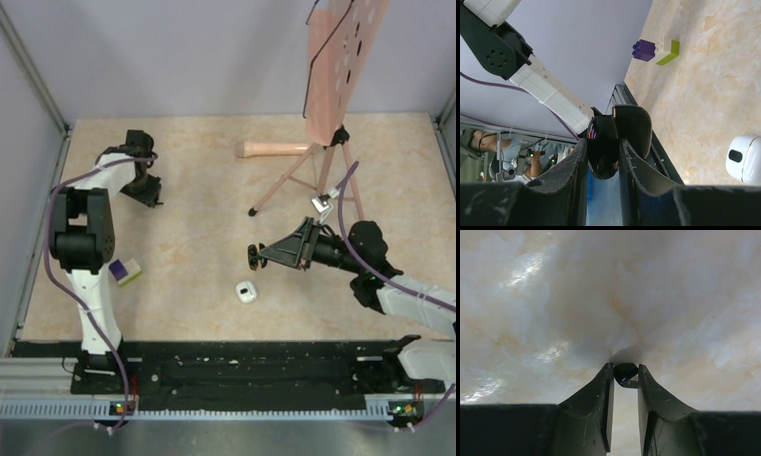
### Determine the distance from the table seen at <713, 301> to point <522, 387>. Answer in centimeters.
15

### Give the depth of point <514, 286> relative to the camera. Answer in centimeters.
11

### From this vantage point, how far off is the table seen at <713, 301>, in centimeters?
13

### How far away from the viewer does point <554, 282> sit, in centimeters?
12

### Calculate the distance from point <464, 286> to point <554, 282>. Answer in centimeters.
5

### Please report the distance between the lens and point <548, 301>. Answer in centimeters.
12

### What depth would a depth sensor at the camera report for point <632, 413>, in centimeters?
19

